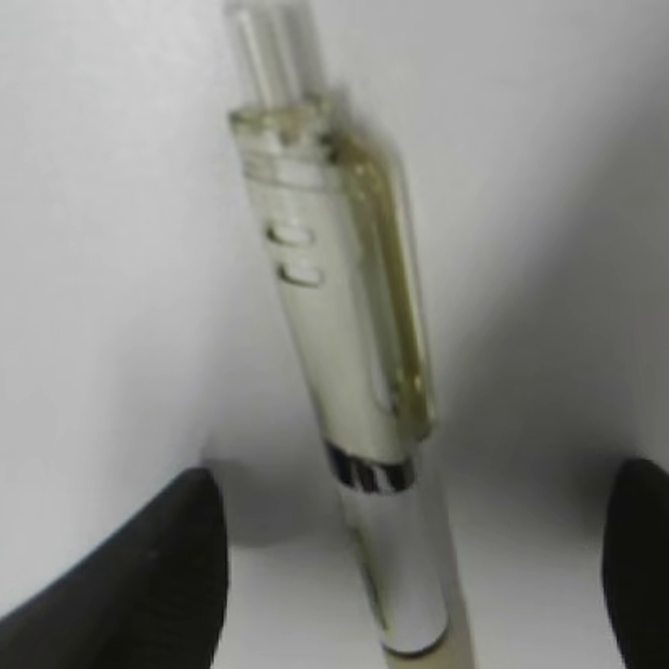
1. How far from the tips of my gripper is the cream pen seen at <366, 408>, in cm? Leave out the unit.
2.8
